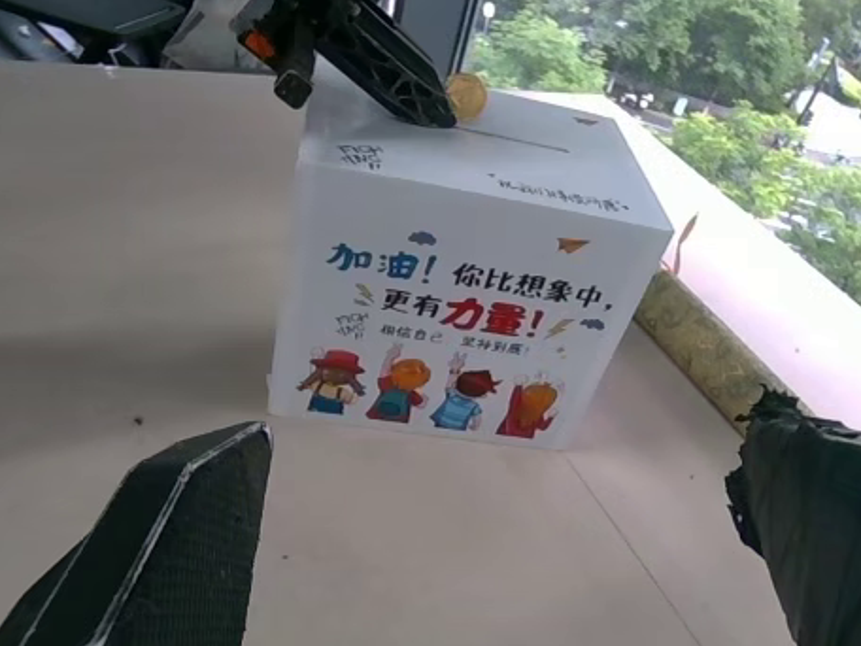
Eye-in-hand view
Question: Would you say the white box is wider than 27 centimeters?
A) No
B) Yes
Answer: A)

Question: What distance is the white box from the camera at?
A) 278 centimeters
B) 138 centimeters
C) 34 centimeters
D) 69 centimeters
Answer: C)

